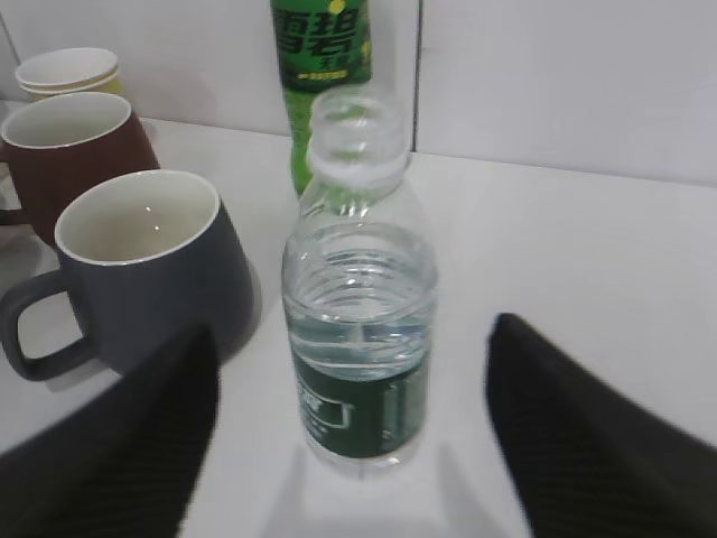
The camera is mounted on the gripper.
Input: which way to nudge the arm for the black cup, left or right
Format: JSON
Output: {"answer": "left"}
Input: What is the depth gap between the gripper fingertips and the black cup, along the approach direction only in inches? Format: JSON
Output: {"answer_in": 4.1}
